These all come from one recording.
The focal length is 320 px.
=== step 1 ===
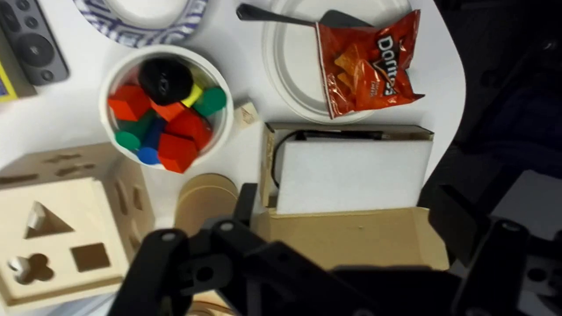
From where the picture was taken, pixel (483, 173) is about 1.66 metres away.
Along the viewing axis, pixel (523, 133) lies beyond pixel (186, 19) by 0.93 metres.
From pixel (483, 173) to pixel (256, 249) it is 1.87 metres.
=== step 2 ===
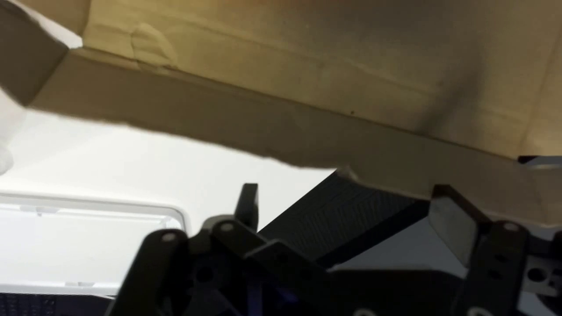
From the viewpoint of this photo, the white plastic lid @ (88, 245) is 0.48 metres away.
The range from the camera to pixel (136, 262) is 0.10 metres.
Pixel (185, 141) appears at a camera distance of 0.34 metres.
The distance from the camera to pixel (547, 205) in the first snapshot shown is 1.44 metres.
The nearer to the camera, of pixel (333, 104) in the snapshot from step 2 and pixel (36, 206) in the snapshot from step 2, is pixel (333, 104) in the snapshot from step 2.
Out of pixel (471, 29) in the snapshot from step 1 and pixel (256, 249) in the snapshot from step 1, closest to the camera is pixel (256, 249) in the snapshot from step 1.
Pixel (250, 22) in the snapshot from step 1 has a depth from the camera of 0.43 metres.
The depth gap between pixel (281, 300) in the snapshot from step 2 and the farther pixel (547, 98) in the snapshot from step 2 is 0.11 metres.
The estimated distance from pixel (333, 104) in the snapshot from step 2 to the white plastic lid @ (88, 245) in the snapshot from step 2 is 0.46 metres.
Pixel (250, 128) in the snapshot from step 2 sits 0.16 metres from the camera.
